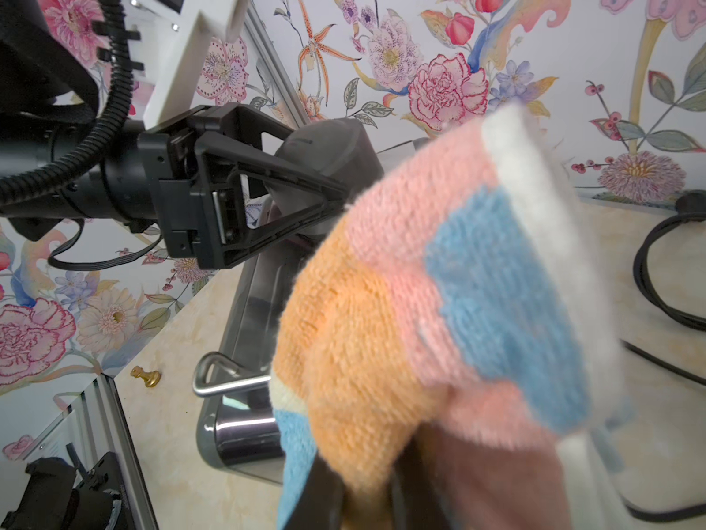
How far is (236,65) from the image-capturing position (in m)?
0.682

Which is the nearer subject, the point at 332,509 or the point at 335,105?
the point at 332,509

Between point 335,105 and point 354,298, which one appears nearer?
point 354,298

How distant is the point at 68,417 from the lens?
0.640m

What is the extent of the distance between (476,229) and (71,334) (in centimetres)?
85.1

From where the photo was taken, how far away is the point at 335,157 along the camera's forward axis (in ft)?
0.561

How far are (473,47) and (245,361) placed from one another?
1.617 ft

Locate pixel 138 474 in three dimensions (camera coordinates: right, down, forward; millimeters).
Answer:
(-342, 312, 496)

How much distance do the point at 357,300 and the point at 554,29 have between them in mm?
472

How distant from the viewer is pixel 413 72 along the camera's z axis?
1.672ft

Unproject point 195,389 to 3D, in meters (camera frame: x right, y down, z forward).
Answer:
(-0.074, 0.054, 0.143)

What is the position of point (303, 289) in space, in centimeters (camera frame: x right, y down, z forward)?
(-1.2, 0.6, 7.4)

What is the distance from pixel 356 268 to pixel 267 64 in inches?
32.06

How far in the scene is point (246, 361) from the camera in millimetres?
172

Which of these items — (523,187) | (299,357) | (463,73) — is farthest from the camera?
(463,73)

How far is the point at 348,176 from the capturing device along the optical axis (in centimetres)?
17.4

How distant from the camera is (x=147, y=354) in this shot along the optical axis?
665mm

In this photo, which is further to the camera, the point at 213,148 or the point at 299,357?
the point at 213,148

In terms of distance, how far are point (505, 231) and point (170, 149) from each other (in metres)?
0.153

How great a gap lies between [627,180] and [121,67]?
0.590 m

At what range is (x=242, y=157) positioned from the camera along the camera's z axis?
0.470 feet

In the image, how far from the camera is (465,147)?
55 millimetres

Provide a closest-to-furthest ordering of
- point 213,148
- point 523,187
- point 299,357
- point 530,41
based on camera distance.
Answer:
point 523,187, point 299,357, point 213,148, point 530,41
